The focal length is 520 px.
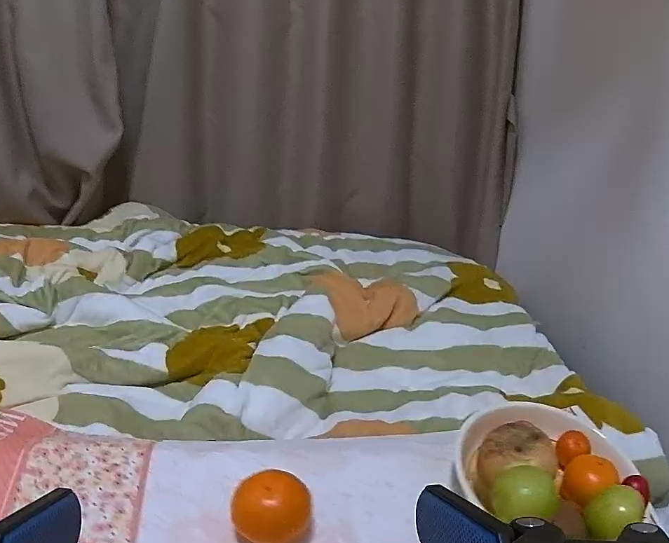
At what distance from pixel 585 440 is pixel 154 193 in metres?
1.302

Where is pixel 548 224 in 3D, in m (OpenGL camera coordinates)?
(0.567, 0.142, -1.312)

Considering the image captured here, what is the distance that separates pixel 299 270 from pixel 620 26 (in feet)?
3.153

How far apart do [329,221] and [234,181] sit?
306mm

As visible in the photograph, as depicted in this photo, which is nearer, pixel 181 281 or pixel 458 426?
pixel 458 426

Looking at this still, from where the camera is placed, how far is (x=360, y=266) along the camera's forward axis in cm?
126.5

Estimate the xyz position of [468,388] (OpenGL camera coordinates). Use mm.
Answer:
(228, -187, -845)

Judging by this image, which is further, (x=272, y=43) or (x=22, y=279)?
(x=272, y=43)

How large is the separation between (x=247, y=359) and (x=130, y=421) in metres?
0.216

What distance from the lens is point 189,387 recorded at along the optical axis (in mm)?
777

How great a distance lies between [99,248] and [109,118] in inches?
13.82

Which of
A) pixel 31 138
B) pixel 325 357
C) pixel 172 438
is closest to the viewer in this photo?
pixel 172 438

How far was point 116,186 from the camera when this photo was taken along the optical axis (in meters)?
1.391

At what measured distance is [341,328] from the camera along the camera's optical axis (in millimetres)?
970

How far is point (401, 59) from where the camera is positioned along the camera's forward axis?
139.8 centimetres

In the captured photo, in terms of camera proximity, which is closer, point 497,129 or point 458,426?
point 458,426

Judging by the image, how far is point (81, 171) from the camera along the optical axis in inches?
48.51

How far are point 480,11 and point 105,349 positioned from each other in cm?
134.0

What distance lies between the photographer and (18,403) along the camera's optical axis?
671 millimetres

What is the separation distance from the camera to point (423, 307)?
1.101 metres

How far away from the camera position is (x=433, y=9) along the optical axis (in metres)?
1.368

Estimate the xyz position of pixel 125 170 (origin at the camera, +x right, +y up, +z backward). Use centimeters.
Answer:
(-57.1, 30.2, -138.1)

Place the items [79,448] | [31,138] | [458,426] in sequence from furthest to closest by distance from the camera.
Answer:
[31,138] → [458,426] → [79,448]
